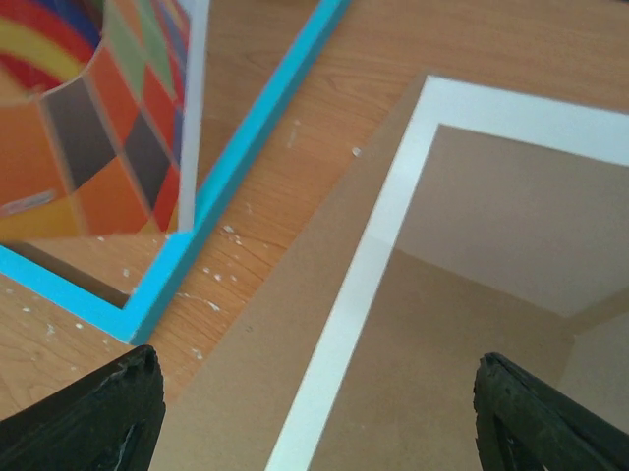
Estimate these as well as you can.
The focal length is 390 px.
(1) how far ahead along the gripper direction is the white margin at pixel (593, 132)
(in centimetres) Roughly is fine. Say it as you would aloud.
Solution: Twenty-five centimetres.
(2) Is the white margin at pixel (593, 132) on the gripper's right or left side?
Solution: Right.
